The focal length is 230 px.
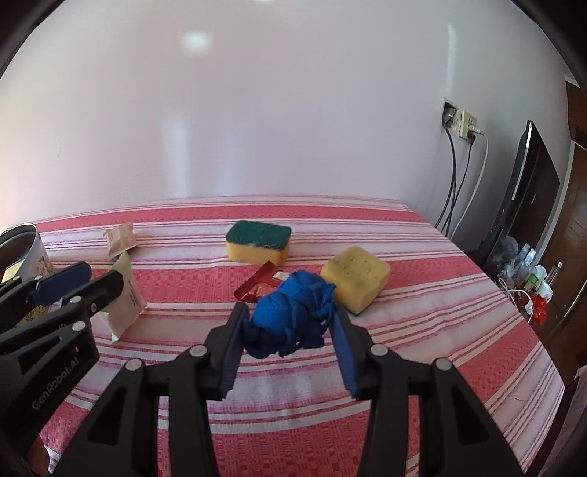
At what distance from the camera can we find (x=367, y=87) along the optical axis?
1.102 ft

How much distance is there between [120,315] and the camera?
5.07 inches

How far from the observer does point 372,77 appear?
1.062 ft

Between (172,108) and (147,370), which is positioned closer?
(147,370)

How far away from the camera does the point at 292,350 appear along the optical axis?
0.099 meters

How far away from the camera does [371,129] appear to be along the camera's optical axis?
1.285 feet

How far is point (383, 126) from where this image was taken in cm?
39.1

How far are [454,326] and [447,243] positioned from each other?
0.737 ft

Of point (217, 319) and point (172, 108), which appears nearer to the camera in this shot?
point (217, 319)

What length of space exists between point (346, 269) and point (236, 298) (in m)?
0.107

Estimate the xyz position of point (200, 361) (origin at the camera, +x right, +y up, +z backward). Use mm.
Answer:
(-30, -39, -69)

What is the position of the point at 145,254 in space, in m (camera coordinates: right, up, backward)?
(-0.175, -0.004, -0.242)

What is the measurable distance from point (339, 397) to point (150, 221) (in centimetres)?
34.5

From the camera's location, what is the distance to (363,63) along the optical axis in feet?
0.997

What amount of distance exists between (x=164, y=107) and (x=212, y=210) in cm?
20.8

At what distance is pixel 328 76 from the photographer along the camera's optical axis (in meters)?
0.314

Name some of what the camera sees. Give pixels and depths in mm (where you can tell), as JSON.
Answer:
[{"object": "green-topped sponge", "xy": [258, 242], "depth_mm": 232}, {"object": "dark screen", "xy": [527, 199]}, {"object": "red packet", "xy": [256, 286], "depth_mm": 190}, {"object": "brown packet", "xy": [121, 239], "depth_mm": 233}, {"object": "yellow sponge", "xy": [355, 279], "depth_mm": 197}]

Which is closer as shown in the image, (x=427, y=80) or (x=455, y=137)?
(x=427, y=80)
